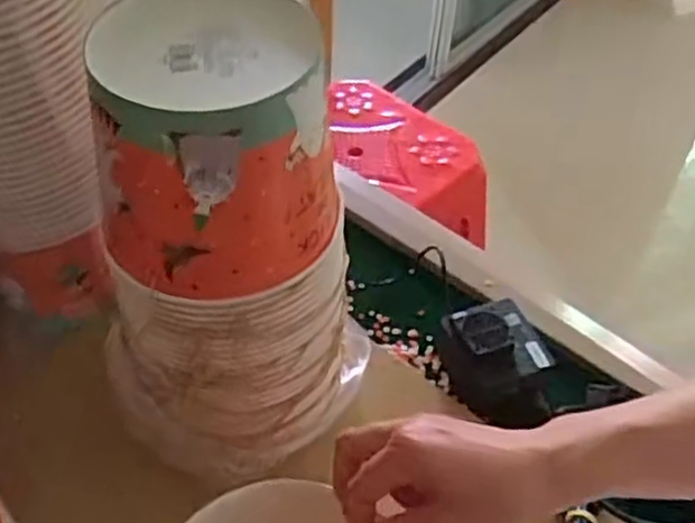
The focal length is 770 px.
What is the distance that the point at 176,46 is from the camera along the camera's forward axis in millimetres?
425

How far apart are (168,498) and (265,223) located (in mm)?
319

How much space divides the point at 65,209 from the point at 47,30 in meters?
0.140

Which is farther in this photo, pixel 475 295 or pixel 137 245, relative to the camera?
pixel 475 295

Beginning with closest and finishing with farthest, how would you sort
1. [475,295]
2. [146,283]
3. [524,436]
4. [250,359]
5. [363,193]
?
[524,436], [146,283], [250,359], [475,295], [363,193]

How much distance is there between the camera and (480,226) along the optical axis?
114.6 cm

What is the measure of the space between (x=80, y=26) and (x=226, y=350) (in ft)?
0.761

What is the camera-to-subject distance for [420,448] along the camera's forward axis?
16.24 inches

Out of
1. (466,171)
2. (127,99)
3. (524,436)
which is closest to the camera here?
(127,99)

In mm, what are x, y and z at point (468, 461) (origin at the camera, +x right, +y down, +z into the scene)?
(62, 103, 409)

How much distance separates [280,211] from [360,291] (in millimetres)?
311

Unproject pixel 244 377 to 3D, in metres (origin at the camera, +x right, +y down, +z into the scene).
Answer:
(-0.070, 0.079, 0.531)

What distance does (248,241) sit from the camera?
0.442 m

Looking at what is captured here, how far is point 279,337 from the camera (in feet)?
1.712

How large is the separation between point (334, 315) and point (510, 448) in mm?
191

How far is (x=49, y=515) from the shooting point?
2.014 feet

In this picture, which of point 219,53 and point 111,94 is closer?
point 111,94

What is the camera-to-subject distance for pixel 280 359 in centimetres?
53.8

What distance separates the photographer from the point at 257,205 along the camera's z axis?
43.0 centimetres

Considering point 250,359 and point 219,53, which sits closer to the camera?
point 219,53

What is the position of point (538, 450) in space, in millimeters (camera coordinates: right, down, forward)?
(97, 96, 406)

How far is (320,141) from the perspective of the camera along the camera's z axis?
0.434 metres

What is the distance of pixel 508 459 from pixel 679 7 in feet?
8.517
